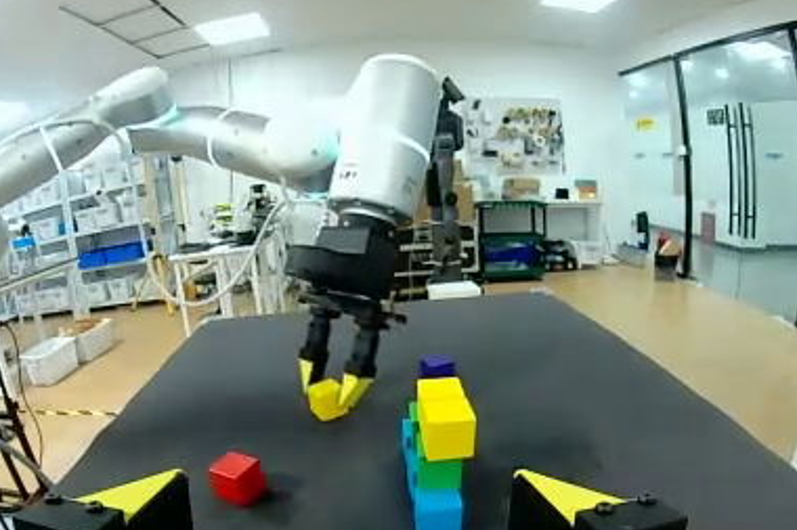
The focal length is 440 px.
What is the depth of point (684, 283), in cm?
341.8
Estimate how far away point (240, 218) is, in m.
2.28
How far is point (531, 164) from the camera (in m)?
4.34
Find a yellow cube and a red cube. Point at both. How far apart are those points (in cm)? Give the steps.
Yellow cube: at (447, 422), depth ~ 26.1 cm
Red cube: at (238, 478), depth ~ 31.6 cm
Gap in the image plane ~ 15.9 cm
Depth gap = 31.6 - 26.1 = 5.5 cm
Total distance = sqrt(gap in the image plane**2 + depth gap**2) = sqrt(15.9**2 + 5.5**2) = 16.8 cm
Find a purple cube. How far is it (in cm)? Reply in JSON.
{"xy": [439, 367], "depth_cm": 48.8}
